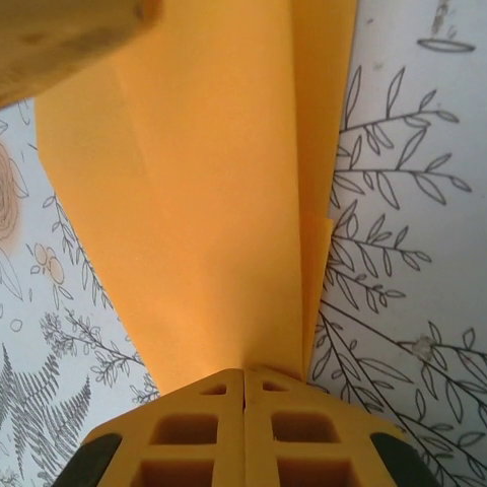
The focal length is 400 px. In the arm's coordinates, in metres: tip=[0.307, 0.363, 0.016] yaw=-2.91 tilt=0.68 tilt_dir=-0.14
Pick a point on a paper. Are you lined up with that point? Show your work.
Paper: at (212, 203)
Where the gripper would land if lowered vertically: (250, 383)
Error right in the image ≈ -0.006 m
Error up in the image ≈ 0.043 m
Image right, in the arm's axes = (cos(yaw), sin(yaw)) = (cos(-2.91), sin(-2.91)) = (-0.973, -0.230)
Image up, in the arm's axes = (-sin(yaw), cos(yaw)) = (0.230, -0.973)
Move = error right × image right + error up × image up = -0.006 × (-0.973, -0.230) + 0.043 × (0.230, -0.973) = (0.016, -0.040) m
Goal = tip + move = (0.307, 0.363) + (0.016, -0.040) = (0.323, 0.323) m
Distance to move = √(0.016² + (-0.040)²) = 0.043 m
Lined up (within 0.02 m)? 0.043 ≥ 0.02, so no
